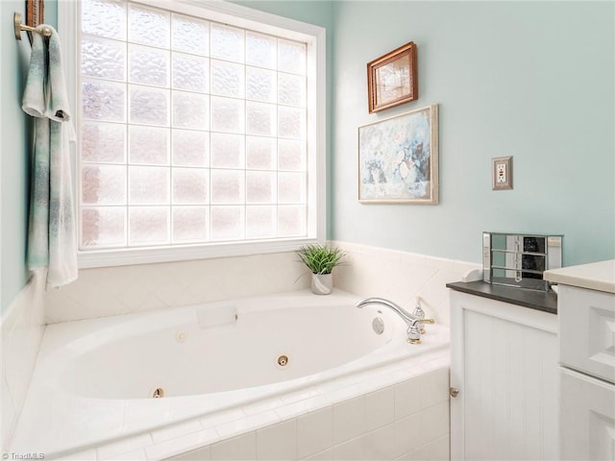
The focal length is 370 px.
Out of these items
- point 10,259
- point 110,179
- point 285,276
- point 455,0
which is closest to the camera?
point 10,259

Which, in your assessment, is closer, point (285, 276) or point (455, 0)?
point (455, 0)

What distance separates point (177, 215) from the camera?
2.31 meters

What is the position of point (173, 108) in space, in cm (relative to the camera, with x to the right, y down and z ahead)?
(-83, -76, 228)

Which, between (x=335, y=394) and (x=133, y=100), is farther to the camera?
(x=133, y=100)

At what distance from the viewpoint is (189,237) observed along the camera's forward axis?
7.71 feet

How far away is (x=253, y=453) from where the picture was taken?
1.05m

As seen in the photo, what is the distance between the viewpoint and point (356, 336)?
218 centimetres

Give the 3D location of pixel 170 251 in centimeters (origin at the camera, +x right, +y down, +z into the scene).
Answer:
(-80, 12, 217)

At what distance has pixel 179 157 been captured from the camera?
2.30 metres

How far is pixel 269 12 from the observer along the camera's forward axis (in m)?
2.42

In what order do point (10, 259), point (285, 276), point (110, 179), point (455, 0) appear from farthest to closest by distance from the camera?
1. point (285, 276)
2. point (110, 179)
3. point (455, 0)
4. point (10, 259)

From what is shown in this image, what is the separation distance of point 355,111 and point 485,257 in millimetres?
1361

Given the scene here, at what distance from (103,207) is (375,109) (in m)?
1.69

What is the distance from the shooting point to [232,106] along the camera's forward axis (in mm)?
2473

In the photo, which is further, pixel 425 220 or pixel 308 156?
pixel 308 156

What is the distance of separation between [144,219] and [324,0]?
1954 mm

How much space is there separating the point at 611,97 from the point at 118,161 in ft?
7.53

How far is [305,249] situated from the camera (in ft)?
8.57

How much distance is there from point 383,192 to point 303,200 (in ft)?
2.43

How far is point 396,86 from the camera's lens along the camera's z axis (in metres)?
2.05

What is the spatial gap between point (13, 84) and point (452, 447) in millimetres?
1992

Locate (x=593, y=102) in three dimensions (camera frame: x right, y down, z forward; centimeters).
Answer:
(99, -44, 128)
